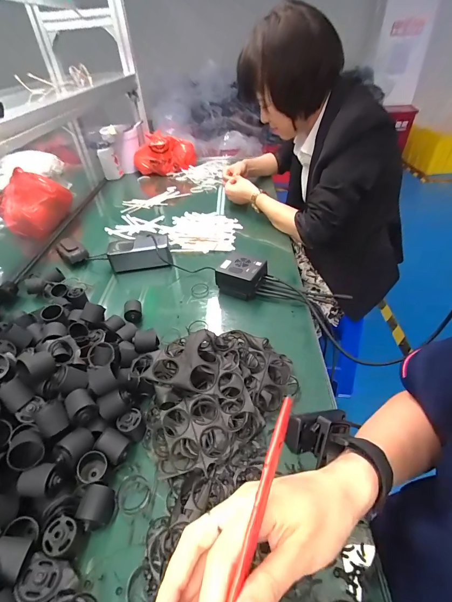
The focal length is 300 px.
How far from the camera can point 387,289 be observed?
1.010m

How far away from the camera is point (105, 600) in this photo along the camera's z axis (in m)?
0.274

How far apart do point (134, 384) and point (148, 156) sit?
932 millimetres

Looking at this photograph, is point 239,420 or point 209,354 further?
point 209,354

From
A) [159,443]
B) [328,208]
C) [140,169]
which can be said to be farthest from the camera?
[140,169]

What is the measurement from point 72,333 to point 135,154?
897 mm

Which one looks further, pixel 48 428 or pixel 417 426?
pixel 48 428

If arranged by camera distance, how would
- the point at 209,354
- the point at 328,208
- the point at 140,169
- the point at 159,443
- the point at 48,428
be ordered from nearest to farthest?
the point at 48,428 < the point at 159,443 < the point at 209,354 < the point at 328,208 < the point at 140,169

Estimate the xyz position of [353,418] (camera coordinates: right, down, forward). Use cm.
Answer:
(48.9, 45.3, 116.4)

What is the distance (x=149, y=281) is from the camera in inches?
26.66

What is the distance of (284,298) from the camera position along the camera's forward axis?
55.5cm

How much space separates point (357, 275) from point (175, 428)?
0.822 m

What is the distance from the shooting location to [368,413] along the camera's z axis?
3.878ft

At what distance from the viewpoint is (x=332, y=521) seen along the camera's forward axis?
195 mm

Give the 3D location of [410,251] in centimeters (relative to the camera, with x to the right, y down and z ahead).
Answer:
(133.1, -35.9, 218.0)

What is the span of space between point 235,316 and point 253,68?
0.541m

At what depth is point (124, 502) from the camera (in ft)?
1.068

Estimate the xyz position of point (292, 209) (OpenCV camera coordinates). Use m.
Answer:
(0.157, -0.218, 0.719)

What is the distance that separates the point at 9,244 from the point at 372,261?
3.412 ft

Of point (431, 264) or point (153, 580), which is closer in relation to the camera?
point (153, 580)

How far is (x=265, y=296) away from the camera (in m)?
0.561

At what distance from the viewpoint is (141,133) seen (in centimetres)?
112.0

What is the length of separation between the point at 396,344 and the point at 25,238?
148.7cm
